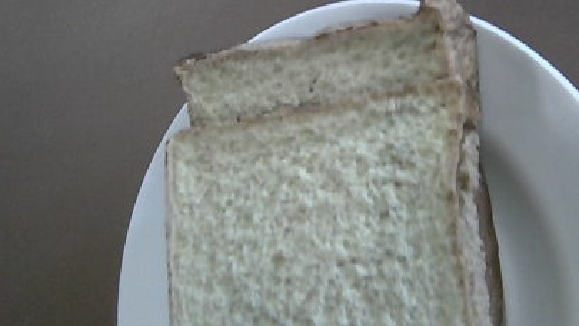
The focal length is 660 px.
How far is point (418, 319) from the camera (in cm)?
18.0
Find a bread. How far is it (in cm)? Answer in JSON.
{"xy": [328, 310], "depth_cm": 18.8}
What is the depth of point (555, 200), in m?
0.185
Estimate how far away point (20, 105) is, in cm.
39.4
